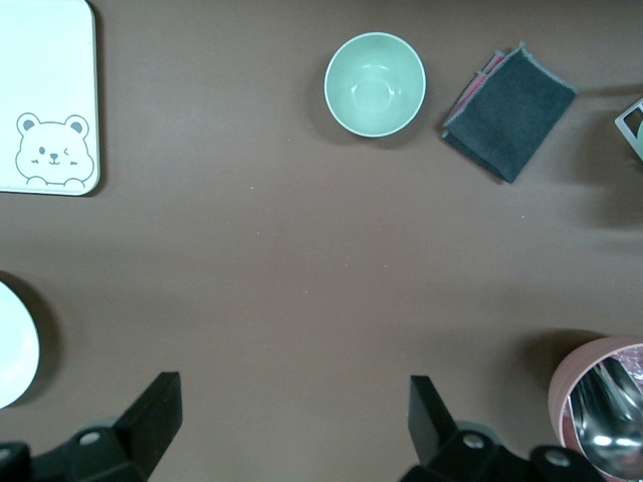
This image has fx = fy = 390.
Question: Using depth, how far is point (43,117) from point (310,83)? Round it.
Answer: 38 cm.

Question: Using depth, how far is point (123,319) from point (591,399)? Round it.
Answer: 66 cm.

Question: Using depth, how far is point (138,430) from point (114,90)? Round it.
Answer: 55 cm.

